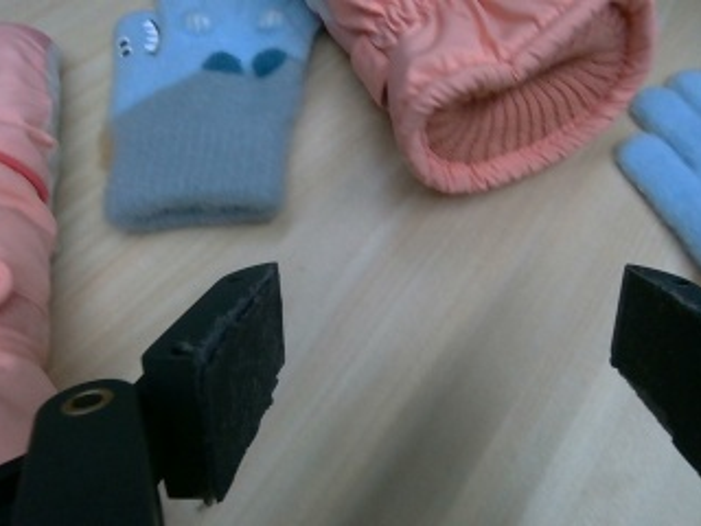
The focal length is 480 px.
A gripper closing on the grey cuff at (200, 187) needs an opening of about 5.4 cm.
The pink cuff at (513, 99) is at a depth of 15.0 cm.
The camera sees the grey cuff at (200, 187) at a depth of 14.3 cm.
